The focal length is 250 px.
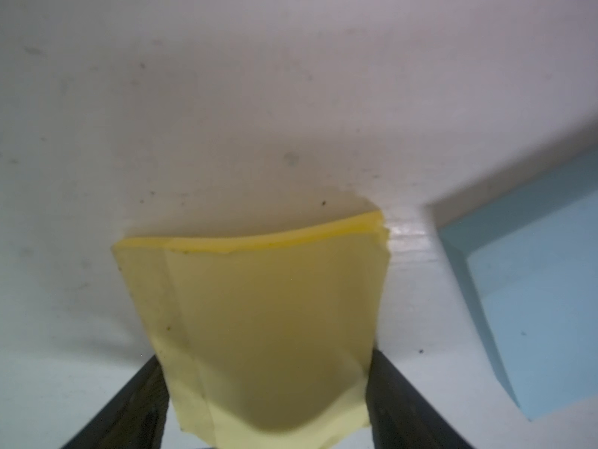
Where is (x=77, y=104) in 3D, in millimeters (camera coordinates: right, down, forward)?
(-45, -23, 46)

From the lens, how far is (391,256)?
67mm

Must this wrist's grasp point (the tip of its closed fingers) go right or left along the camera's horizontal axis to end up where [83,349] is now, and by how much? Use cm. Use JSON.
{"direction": "left", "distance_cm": 5.9}

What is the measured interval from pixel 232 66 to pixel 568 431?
170mm

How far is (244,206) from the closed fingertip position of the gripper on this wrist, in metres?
0.07

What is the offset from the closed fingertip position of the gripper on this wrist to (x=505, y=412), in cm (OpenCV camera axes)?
(8.6, 1.6, 0.7)

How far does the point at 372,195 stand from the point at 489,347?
64 mm

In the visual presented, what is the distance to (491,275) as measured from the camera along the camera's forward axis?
0.07 meters

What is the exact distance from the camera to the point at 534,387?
93 millimetres

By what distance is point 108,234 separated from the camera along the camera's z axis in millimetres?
59

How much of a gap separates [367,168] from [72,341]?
99 mm

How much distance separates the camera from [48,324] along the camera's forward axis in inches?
2.73

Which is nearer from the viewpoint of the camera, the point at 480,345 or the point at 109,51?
the point at 109,51

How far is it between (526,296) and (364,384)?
51mm

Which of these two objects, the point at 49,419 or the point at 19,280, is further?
the point at 49,419

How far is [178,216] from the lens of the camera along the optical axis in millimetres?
58

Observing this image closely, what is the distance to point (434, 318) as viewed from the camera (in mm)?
76

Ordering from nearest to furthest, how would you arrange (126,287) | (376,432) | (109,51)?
(109,51) → (126,287) → (376,432)

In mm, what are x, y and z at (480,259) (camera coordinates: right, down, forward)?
(43, 8, 65)

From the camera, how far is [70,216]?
0.06m

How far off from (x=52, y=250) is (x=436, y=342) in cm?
11.0

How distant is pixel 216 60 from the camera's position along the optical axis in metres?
0.04

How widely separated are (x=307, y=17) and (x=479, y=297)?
0.07m

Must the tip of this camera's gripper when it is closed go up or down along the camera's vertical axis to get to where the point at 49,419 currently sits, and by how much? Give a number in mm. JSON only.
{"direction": "down", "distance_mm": 23}

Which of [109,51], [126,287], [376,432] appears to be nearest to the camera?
[109,51]

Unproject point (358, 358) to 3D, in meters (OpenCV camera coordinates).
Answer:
(0.018, 0.038, 0.078)

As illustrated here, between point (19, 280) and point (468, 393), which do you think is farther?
point (468, 393)
